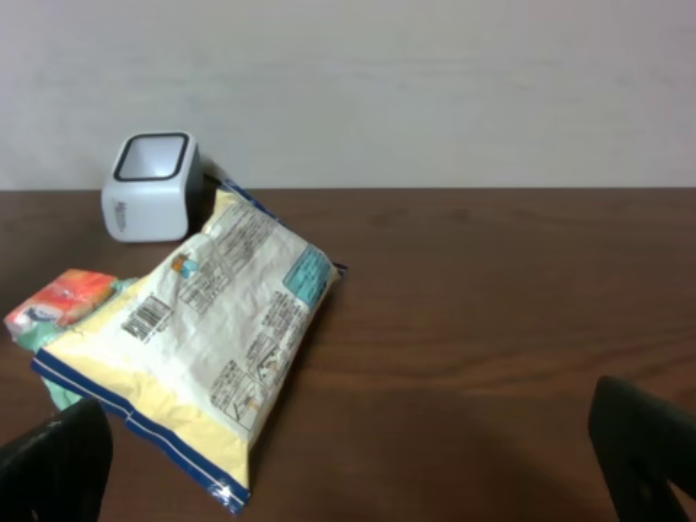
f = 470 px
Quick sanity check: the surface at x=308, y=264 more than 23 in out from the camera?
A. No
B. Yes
A
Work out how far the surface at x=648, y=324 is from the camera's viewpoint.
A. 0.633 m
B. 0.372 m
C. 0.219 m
B
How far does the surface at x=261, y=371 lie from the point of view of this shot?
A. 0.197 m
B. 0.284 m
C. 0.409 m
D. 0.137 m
B
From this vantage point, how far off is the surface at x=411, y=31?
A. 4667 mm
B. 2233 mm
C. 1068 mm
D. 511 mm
D
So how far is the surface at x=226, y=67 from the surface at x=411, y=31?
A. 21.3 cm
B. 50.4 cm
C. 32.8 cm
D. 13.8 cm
A
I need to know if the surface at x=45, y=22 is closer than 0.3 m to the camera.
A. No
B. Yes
A
